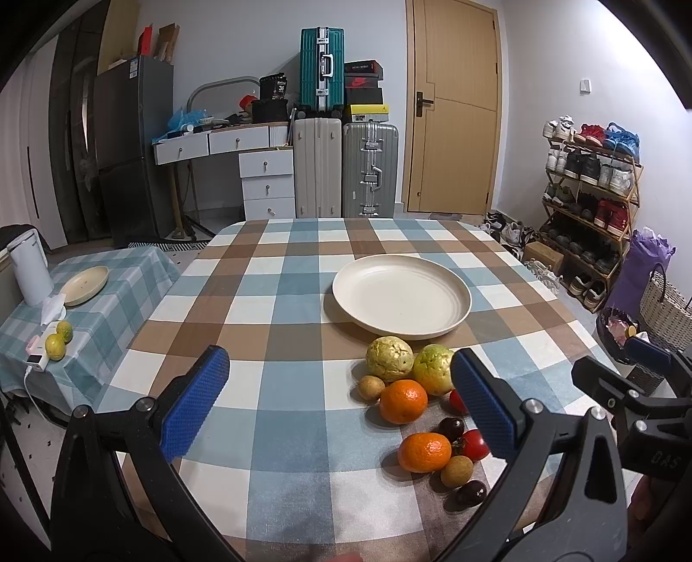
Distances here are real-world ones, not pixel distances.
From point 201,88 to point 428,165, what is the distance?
2045mm

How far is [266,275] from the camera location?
1.388ft

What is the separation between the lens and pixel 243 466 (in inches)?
6.38

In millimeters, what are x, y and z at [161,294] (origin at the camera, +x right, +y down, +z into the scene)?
(-579, 73, 729)

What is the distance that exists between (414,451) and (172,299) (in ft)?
1.247

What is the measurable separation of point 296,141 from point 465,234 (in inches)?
48.99

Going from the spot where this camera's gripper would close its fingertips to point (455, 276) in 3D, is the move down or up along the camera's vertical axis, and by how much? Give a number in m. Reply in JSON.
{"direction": "up", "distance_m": 0.029}

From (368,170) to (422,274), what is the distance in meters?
1.329

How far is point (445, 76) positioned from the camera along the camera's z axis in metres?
1.715

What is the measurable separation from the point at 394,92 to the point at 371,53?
0.398 metres

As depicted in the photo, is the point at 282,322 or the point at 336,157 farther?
the point at 336,157

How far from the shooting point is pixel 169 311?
0.328 meters

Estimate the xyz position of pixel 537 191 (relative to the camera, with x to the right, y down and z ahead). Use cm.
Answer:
(169.6, -68.9, 173.5)

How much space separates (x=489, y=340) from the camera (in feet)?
0.972

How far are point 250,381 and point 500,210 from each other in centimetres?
282.3

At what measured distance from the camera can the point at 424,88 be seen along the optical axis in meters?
1.771

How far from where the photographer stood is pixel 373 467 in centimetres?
16.8

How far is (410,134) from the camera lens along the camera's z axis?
1986 millimetres

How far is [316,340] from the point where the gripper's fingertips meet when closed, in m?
0.178

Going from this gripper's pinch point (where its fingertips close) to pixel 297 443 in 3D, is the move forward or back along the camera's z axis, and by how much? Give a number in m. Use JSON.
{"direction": "forward", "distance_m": 0.057}

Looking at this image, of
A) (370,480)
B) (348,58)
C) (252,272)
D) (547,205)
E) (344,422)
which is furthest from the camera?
(348,58)

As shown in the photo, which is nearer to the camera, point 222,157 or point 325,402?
point 325,402

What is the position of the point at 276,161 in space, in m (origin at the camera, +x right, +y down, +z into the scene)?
(-0.389, -0.685, 1.516)

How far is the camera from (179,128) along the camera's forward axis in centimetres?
140.9

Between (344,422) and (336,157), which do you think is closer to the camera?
(344,422)

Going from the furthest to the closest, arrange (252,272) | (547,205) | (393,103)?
(393,103) > (547,205) > (252,272)

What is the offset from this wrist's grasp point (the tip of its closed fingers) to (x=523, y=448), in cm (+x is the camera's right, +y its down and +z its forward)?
(4.7, 1.0, -8.7)
